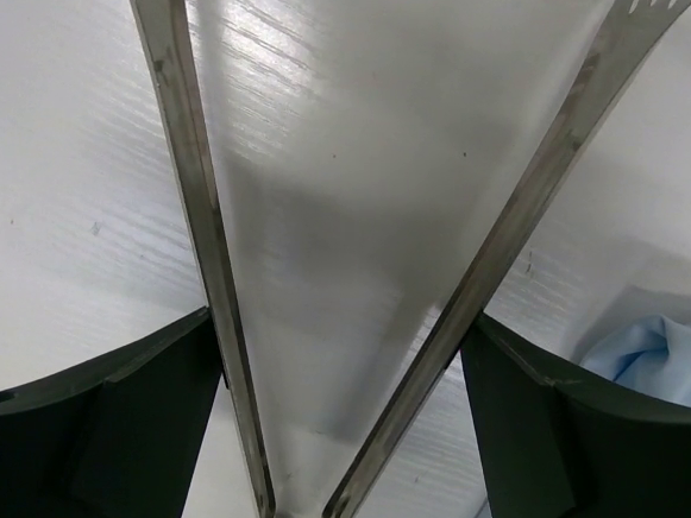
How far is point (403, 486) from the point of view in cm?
18.0

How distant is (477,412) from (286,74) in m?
0.104

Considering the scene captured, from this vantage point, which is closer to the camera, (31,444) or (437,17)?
(31,444)

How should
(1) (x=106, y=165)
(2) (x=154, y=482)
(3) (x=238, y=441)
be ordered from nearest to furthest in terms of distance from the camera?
1. (2) (x=154, y=482)
2. (1) (x=106, y=165)
3. (3) (x=238, y=441)

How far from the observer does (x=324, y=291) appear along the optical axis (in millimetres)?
145

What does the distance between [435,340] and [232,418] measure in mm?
78

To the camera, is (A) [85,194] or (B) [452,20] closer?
(B) [452,20]

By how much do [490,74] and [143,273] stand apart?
115 millimetres

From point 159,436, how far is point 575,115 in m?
0.129

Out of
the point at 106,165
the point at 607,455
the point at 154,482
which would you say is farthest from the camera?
the point at 106,165

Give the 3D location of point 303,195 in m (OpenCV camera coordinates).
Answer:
(-0.012, -0.018, 0.133)

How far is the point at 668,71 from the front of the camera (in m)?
0.117

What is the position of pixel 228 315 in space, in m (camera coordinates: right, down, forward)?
(-0.036, 0.017, 0.145)

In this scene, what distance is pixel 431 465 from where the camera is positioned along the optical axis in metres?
0.175

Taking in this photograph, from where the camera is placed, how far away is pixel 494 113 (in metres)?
0.123

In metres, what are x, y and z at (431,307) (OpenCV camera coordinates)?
(0.027, 0.015, 0.147)

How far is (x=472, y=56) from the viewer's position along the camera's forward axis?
117 millimetres

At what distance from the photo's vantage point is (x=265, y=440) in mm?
171

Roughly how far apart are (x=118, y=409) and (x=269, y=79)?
0.278 ft

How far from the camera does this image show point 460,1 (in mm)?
113

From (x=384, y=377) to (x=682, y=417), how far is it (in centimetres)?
10.4

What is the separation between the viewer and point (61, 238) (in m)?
0.140

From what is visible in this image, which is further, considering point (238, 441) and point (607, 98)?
point (238, 441)
